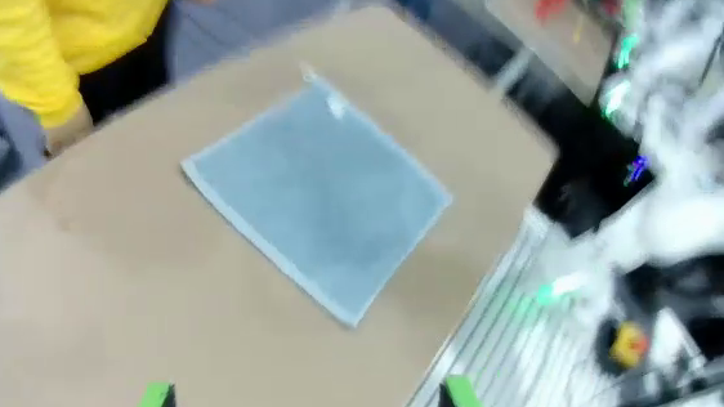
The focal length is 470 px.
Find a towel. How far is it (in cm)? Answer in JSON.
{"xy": [318, 196], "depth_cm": 70.9}
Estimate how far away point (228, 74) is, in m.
0.758
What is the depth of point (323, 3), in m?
2.274
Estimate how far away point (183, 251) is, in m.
0.600
